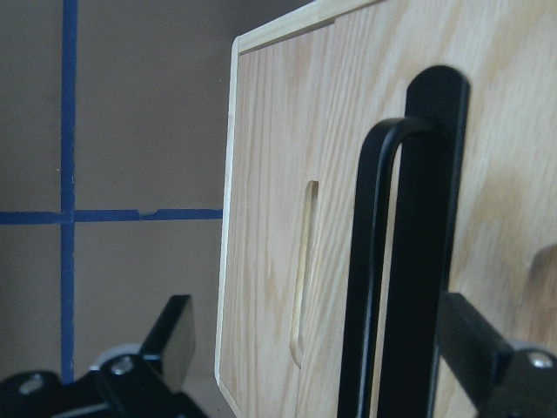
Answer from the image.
Q1. Sideways and up-down adjustment to point the claw at the bar at pixel [396, 262]?
A1. 37 mm to the right, 10 mm up

Q2. In gripper-forward terms, how far away is the bar at pixel [396, 262] from the tips?
A2. Approximately 24 mm

